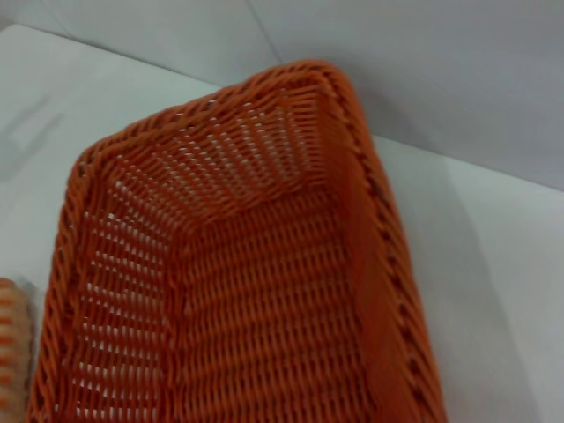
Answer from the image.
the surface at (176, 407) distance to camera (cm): 36.8
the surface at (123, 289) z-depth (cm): 38.5
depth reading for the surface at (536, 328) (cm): 31.2
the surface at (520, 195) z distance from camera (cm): 36.0
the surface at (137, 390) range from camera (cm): 36.0
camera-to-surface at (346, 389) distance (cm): 33.0
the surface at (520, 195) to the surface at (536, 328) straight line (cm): 9.3
